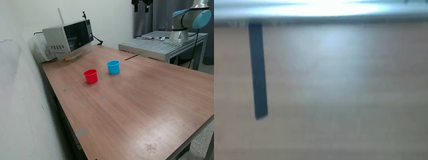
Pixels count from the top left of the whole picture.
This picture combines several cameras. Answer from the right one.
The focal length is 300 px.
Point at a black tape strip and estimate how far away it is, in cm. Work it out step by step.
Location: (258, 71)
Edge pixels: (254, 23), (262, 117)
Span in pixels = sqrt((262 - 254)^2 + (117 - 23)^2) = 94 px
True span: about 16.2 cm
Depth = focal length * true span / span in pixels = 300 * 16.2 / 94 = 51.7 cm
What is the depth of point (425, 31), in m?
0.490
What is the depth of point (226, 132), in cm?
54.6
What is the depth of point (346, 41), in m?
0.503
